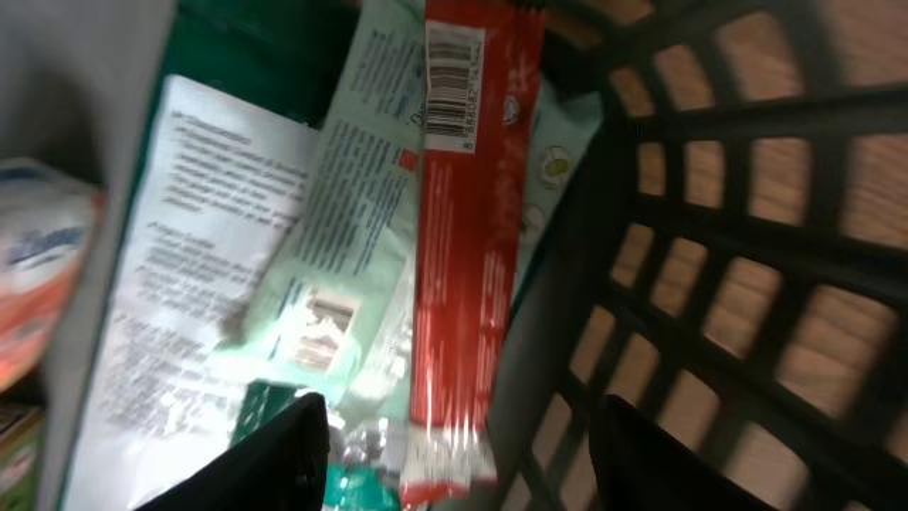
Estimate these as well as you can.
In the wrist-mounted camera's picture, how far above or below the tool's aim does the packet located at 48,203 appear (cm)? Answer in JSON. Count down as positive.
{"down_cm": -3.0}

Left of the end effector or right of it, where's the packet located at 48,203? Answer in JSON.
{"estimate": "left"}

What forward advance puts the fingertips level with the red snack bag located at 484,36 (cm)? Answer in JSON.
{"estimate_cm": 6.3}

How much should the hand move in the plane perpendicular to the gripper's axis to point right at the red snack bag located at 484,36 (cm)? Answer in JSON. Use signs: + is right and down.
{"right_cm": 0.8, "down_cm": -7.1}

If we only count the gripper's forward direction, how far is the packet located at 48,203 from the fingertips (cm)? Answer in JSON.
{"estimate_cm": 4.6}

